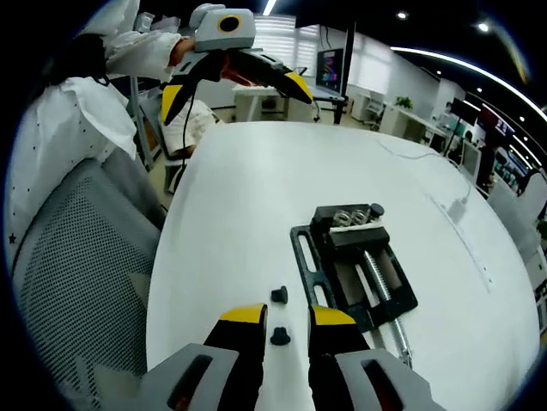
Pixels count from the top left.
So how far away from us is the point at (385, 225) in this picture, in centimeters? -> Estimated at 26 cm.
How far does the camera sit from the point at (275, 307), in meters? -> About 0.16 m.
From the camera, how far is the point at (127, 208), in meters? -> That's 0.19 m.
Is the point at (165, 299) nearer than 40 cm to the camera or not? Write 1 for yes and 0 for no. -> 1
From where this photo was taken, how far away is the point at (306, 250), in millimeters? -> Looks like 217 mm.
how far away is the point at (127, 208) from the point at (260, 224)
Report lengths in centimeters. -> 19 cm or so.
